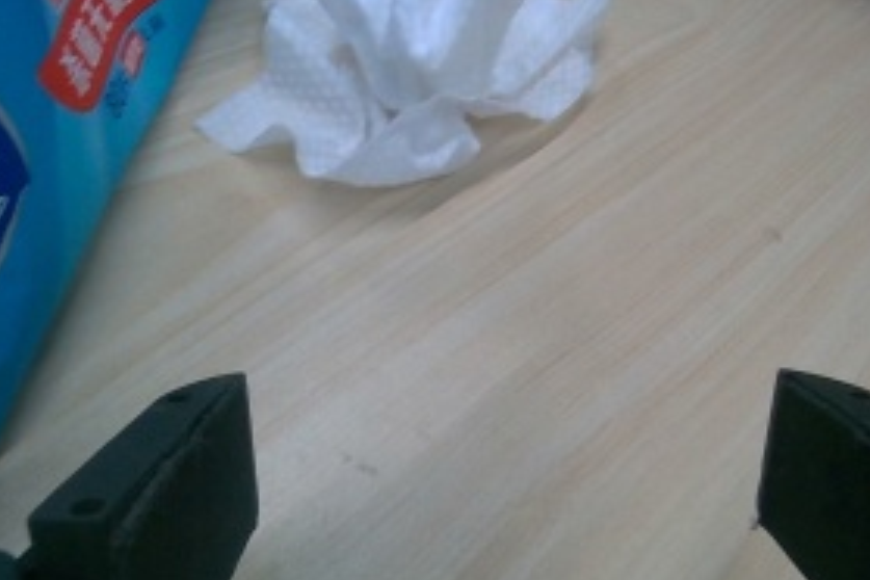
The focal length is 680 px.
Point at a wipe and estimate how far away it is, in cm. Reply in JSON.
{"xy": [394, 63], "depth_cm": 16.7}
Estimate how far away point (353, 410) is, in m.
0.144
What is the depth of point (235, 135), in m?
0.175
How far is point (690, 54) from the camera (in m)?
0.249
